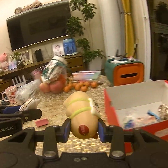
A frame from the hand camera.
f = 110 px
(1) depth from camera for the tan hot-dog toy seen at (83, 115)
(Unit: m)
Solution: 0.124m.
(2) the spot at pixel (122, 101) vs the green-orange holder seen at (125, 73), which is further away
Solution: The green-orange holder seen at (125, 73).
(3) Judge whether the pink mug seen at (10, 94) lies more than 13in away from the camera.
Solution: Yes.
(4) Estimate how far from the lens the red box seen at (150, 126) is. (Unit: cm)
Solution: 21.2cm.
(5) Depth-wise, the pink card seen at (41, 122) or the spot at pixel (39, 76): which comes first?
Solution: The pink card seen at (41, 122).
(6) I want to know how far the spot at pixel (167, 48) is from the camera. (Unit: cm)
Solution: 149.4cm.
